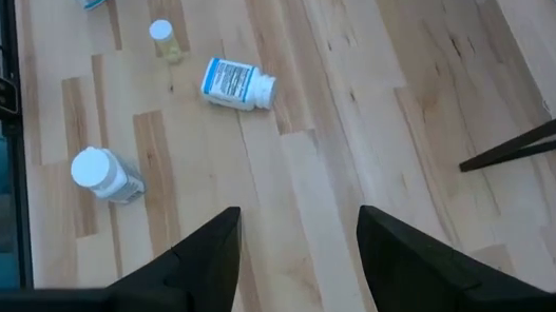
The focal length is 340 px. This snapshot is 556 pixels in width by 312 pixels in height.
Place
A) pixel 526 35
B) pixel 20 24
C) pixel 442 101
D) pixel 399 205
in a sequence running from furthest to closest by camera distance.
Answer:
pixel 20 24, pixel 442 101, pixel 399 205, pixel 526 35

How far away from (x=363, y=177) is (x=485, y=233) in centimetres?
15.0

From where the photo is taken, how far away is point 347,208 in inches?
15.80

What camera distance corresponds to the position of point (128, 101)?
44.2 cm

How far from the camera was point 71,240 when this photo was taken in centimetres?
39.5

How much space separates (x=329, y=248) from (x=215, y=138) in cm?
19.0

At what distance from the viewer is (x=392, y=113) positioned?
43.2 cm

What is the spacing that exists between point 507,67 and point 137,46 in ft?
1.607

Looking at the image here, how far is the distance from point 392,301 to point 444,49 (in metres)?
0.455

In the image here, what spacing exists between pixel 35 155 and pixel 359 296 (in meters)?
0.430

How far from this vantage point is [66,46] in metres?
0.465

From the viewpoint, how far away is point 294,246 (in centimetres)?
39.0

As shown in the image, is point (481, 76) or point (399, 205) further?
point (481, 76)

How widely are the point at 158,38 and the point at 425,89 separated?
33.4 cm

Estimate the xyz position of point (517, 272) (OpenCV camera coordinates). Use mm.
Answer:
(265, 129, 378)

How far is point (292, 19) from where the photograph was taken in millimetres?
471

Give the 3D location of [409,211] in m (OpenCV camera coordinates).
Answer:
(0.153, 0.065, 0.399)

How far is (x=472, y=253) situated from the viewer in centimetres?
38.5

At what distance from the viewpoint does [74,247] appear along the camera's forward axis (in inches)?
15.49

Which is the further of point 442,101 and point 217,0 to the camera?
point 217,0

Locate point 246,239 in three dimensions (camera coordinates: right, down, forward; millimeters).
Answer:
(-37, 97, 393)

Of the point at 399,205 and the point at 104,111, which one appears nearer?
the point at 399,205

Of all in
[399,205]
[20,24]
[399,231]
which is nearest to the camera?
[399,231]
